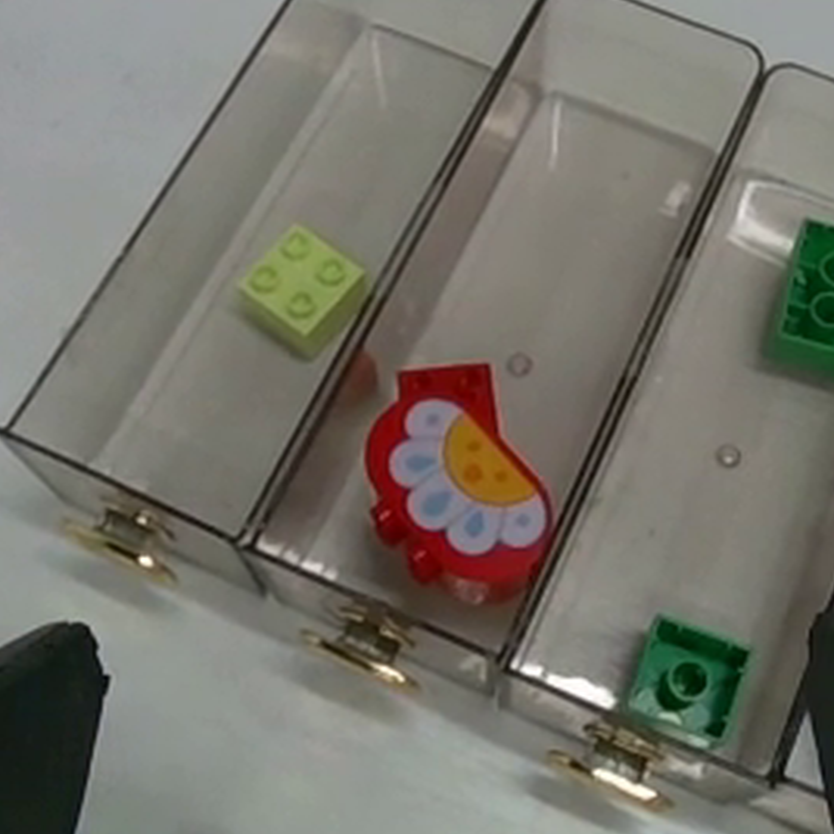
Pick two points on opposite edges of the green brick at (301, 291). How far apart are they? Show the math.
Actual span ≈ 3.5 cm
Endpoints: (272, 331), (334, 249)
Apparent span = √((334 - 272)² + (331 - 249)²) = 103 px
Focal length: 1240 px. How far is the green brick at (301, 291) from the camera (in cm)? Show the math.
Distance from the camera = focal length · actual span / apparent span = 1240 · 3.5 / 103 = 42.1 cm
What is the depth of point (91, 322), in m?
0.38
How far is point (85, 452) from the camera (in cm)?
41.8
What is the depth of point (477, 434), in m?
0.36
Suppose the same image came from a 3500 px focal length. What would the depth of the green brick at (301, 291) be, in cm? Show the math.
Distance from the camera = focal length · actual span / apparent span = 3500 · 3.5 / 103 = 118.9 cm
